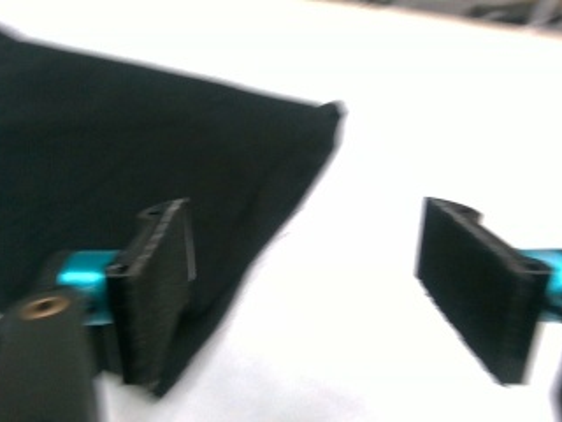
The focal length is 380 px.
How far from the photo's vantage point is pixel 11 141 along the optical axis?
0.881ft

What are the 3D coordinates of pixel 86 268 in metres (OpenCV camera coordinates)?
(-0.040, 0.012, 0.076)

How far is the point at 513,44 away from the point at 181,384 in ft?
1.361

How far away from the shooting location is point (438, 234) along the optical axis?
4.04 inches

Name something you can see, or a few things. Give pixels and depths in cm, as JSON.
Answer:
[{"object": "cloth", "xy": [69, 166], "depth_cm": 25.0}]

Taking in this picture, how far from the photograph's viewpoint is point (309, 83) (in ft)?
1.084

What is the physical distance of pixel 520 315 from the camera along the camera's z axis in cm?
7.4

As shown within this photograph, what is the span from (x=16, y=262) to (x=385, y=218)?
0.676 feet

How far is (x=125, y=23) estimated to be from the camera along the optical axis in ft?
1.384

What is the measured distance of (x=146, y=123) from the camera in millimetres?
280

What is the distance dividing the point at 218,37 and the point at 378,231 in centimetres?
28.5

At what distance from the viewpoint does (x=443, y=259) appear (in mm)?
98

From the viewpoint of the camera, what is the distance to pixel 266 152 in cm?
25.7

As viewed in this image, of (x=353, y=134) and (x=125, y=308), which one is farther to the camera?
(x=353, y=134)

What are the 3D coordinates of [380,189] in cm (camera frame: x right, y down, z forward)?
(6.2, -1.4, 24.3)

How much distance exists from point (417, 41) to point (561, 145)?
17.6 cm

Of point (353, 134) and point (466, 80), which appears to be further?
point (466, 80)

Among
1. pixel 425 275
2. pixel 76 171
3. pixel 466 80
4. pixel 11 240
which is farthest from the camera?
pixel 466 80
